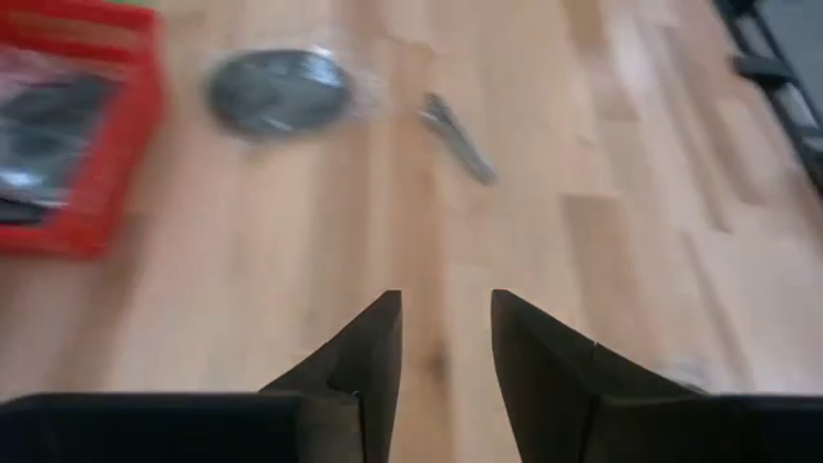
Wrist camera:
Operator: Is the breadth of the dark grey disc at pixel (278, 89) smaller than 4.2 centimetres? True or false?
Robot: false
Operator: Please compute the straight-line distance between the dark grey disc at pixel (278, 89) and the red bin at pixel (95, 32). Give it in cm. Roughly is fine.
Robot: 11 centimetres
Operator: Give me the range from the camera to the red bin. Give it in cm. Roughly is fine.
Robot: 25 centimetres
